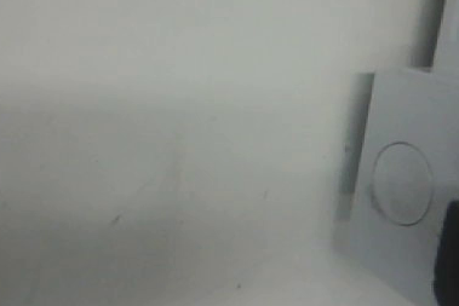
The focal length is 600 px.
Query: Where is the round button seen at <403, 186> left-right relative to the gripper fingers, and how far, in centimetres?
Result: 8.6 cm to the right
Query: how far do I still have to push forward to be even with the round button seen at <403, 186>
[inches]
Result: 5.1 in
